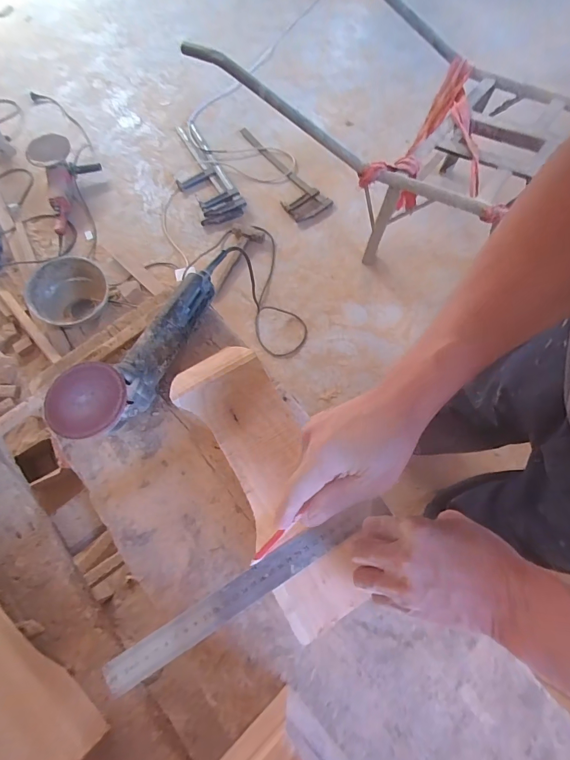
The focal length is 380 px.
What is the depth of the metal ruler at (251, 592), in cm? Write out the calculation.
Edges: (107, 684), (381, 499)
True size ≈ 31.7 cm
Size in the image = √((381 − 107)² + (684 − 499)²) = 331 px
Depth = focal length × true size ÷ size in the image = 380 × 31.7 ÷ 331 = 36.4 cm
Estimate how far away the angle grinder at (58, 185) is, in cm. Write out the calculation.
Edges: (30, 141), (66, 234)
True size ≈ 39.3 cm
Size in the image = √((66 − 30)² + (234 − 141)²) = 100 px
Depth = focal length × true size ÷ size in the image = 380 × 39.3 ÷ 100 = 149.3 cm
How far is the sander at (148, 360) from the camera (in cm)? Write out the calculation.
Edges: (44, 396), (228, 252)
True size ≈ 33.2 cm
Size in the image = √((228 − 44)² + (396 − 252)²) = 234 px
Depth = focal length × true size ÷ size in the image = 380 × 33.2 ÷ 234 = 53.9 cm
